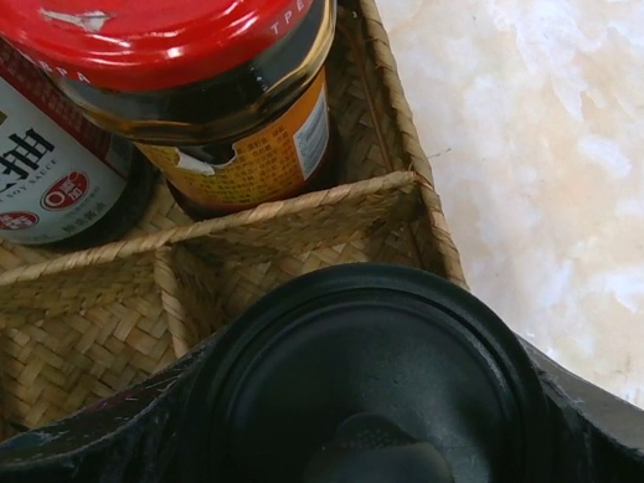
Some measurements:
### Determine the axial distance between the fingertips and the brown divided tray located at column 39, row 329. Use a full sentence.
In the gripper's forward direction, the gap from the tips to the brown divided tray located at column 39, row 329 measures 0.03 meters.

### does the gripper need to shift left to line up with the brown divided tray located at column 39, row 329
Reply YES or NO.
YES.

